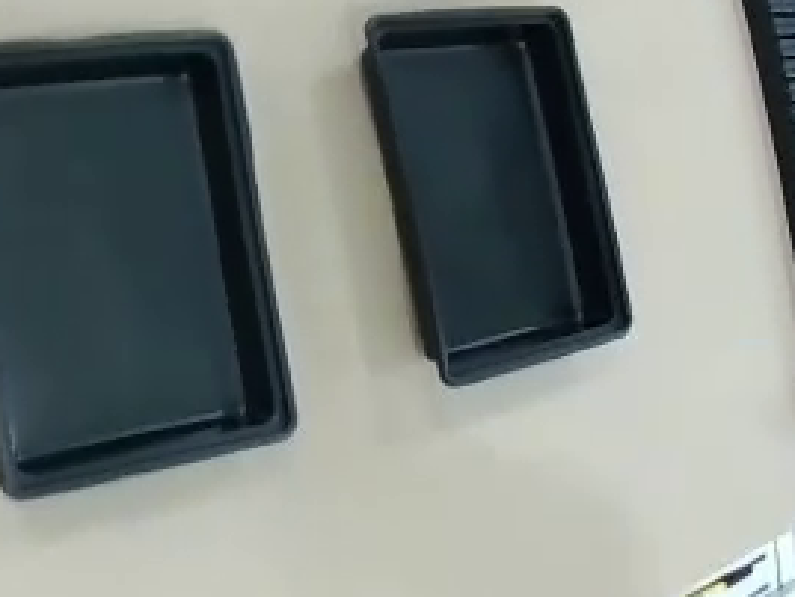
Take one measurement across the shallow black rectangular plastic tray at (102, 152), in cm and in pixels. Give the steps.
Physical size ≈ 18.9 cm
Edges: (80, 42), (150, 470)
Apparent size = sqrt((150 - 80)^2 + (470 - 42)^2) = 434 px
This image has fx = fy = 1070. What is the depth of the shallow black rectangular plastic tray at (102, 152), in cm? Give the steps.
Depth = focal length * physical size / apparent size = 1070 * 18.9 / 434 = 46.6 cm
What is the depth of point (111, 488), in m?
0.483
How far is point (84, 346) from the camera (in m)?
0.473
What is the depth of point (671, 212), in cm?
63.4
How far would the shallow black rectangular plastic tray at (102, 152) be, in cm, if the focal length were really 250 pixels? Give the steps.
Depth = focal length * physical size / apparent size = 250 * 18.9 / 434 = 10.9 cm
